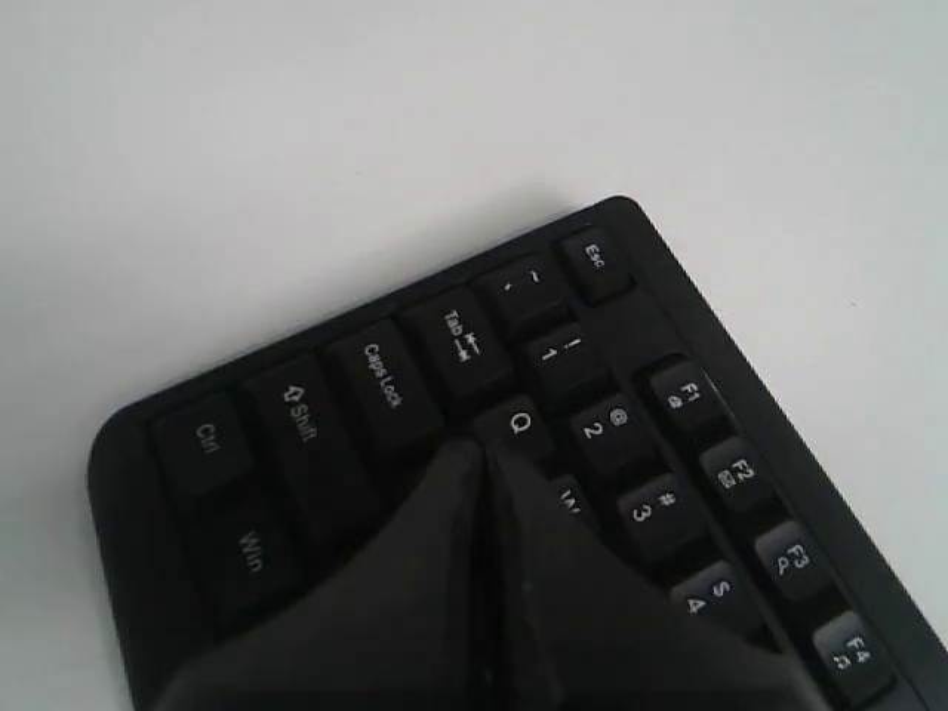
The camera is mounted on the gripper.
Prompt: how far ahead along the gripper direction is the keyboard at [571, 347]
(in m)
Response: 0.050 meters.

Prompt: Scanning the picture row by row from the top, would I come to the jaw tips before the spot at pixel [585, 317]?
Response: No.

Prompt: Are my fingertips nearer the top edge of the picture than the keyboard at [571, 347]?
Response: No.

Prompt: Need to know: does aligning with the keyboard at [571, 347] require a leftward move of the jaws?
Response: No.

